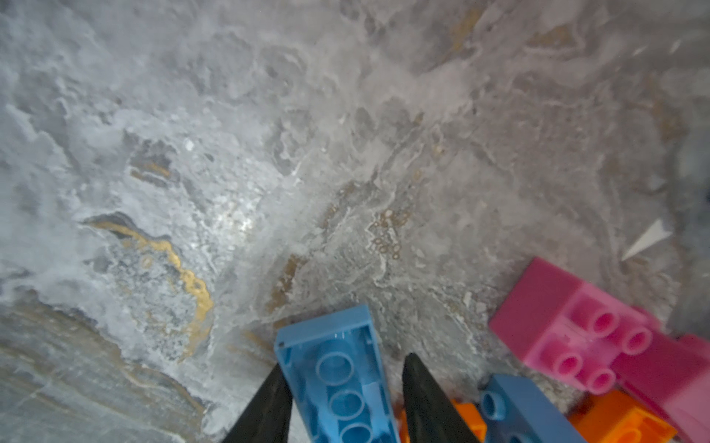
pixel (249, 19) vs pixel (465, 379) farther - pixel (465, 379)
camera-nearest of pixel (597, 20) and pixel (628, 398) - pixel (597, 20)
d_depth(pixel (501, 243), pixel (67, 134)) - 0.9 inches
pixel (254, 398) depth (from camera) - 2.9 inches
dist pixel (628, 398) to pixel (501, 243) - 3.6 inches
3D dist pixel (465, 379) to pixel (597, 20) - 4.9 inches
